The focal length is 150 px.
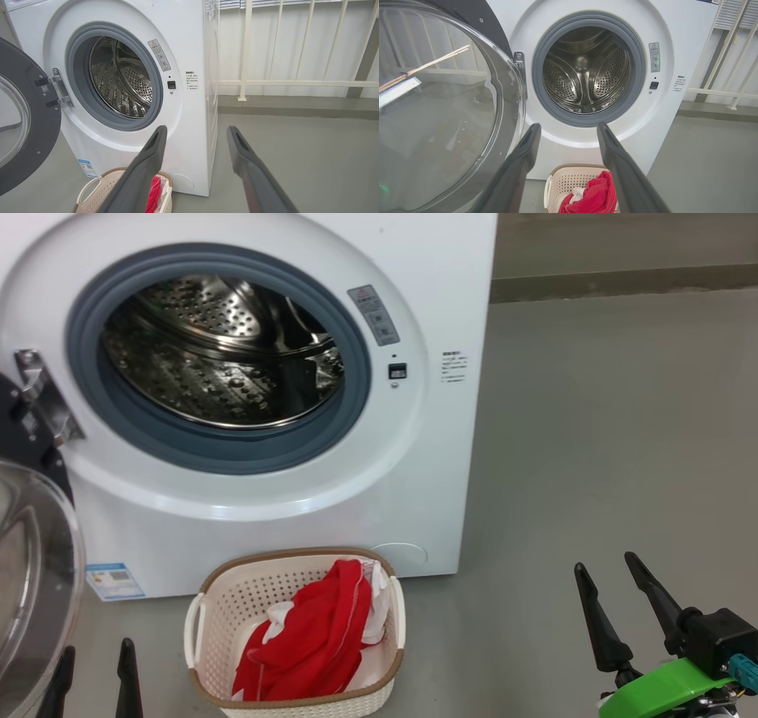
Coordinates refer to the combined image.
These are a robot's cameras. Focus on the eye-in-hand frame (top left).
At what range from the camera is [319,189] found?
581mm

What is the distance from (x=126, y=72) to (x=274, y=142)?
98.2cm

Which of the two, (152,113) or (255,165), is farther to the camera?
(152,113)

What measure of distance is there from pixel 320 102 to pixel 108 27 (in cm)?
153.0

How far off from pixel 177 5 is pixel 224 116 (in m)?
1.039

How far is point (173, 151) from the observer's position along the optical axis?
1.696 ft

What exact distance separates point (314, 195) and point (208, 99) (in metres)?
0.606

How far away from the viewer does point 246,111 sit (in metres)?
1.276

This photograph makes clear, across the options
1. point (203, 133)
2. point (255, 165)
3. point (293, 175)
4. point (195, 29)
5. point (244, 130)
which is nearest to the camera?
point (255, 165)

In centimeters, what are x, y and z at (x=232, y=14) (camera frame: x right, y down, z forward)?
(34.0, -71.8, 121.7)

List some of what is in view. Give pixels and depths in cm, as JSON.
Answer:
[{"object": "white railing", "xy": [247, 47], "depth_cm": 118.2}]

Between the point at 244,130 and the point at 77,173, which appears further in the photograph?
the point at 244,130

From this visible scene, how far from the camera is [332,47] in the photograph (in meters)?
1.077

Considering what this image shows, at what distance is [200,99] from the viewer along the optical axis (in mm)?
420

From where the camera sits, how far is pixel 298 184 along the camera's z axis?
61.9 centimetres

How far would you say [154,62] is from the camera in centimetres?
43.5

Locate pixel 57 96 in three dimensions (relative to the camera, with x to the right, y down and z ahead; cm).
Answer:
(-46.5, -3.6, 52.9)

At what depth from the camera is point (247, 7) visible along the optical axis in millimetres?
1084
